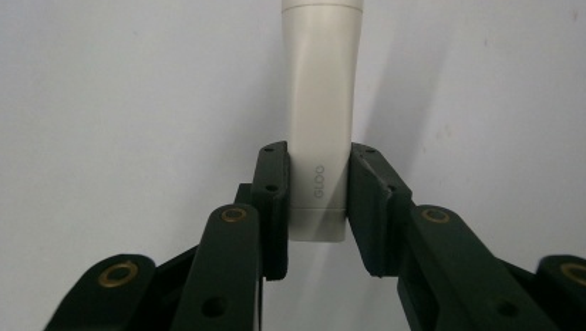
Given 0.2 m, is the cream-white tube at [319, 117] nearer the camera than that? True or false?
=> True
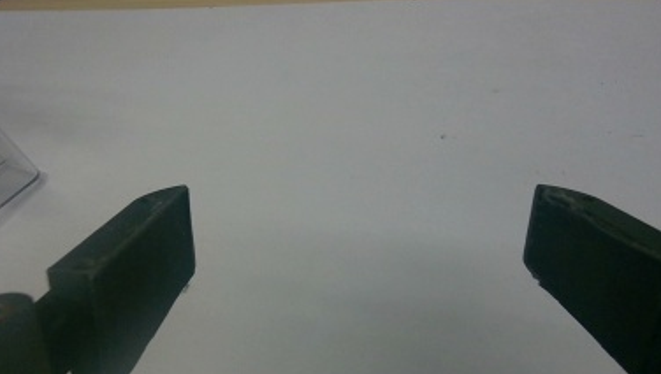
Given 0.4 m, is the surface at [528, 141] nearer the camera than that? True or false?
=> True
